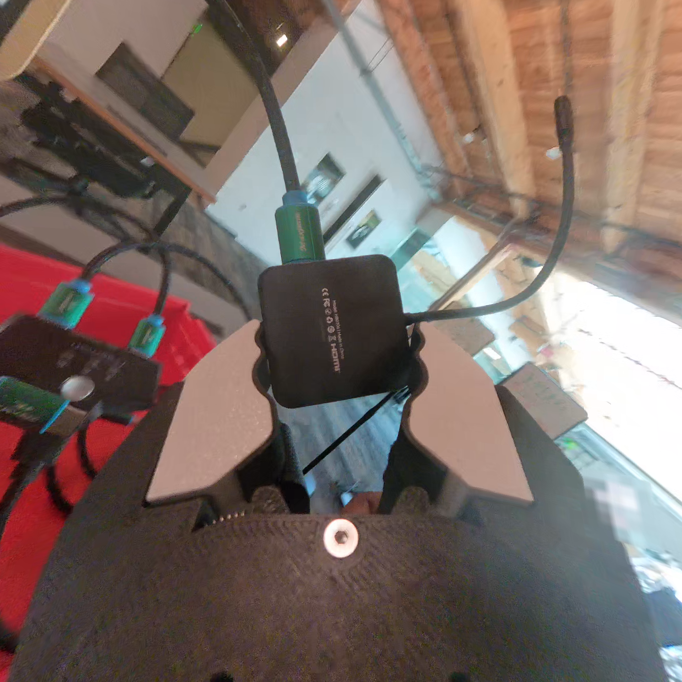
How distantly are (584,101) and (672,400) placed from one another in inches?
166.77

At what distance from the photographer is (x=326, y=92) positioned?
3.884 metres

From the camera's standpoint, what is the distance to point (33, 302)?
0.271 m

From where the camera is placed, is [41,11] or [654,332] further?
[654,332]

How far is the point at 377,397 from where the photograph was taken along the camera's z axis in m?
3.823

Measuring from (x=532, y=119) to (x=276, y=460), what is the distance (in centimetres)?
442.7

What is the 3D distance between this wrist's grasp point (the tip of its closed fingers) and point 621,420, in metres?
6.636

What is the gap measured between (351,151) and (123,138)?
3.930 meters

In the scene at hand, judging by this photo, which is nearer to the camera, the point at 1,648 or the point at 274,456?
the point at 274,456

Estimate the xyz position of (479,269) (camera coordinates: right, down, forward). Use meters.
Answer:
(2.163, -1.121, 4.461)

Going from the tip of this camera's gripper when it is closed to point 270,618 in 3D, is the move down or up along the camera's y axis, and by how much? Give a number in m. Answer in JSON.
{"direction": "down", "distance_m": 0.048}

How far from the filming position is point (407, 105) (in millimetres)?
4344

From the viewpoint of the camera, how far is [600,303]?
14.672ft

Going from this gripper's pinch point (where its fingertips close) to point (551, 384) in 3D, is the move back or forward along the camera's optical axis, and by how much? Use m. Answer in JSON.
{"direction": "forward", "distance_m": 0.867}

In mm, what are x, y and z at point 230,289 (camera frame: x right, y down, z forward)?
(-1095, -508, 2832)

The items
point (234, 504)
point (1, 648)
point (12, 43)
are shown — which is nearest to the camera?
point (234, 504)

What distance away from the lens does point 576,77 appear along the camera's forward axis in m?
2.458

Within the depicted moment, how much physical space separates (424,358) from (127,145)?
1.822 metres

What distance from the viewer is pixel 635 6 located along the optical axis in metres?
1.693

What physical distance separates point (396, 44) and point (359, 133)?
1.085m

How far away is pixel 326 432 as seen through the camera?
2.151 m

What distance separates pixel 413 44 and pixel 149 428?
4979 millimetres

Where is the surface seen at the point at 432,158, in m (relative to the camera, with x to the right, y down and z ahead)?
(1.597, -3.192, 4.997)

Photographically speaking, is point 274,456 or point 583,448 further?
point 583,448

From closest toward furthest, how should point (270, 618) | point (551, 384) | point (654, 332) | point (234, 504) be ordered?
point (270, 618) < point (234, 504) < point (551, 384) < point (654, 332)

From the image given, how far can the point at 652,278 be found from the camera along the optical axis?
304.2cm

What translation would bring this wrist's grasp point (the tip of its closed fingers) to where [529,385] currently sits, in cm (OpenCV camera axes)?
(68.5, 17.0, 89.6)
